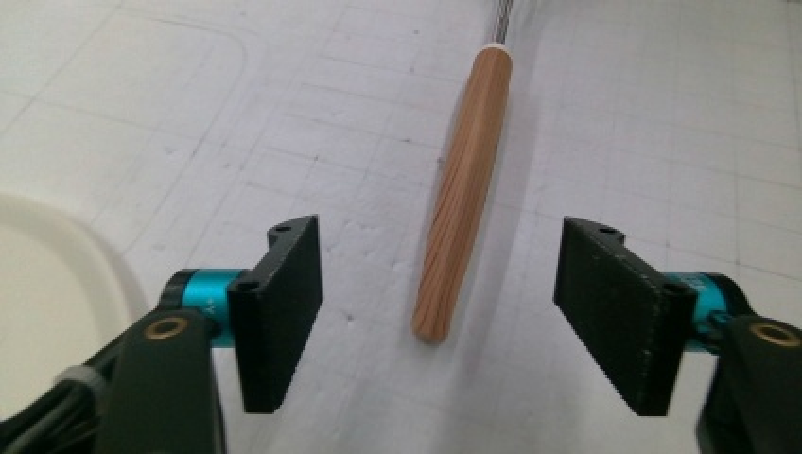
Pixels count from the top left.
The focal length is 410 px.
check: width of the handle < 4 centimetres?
yes
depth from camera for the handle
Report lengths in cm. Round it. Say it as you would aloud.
fifteen centimetres
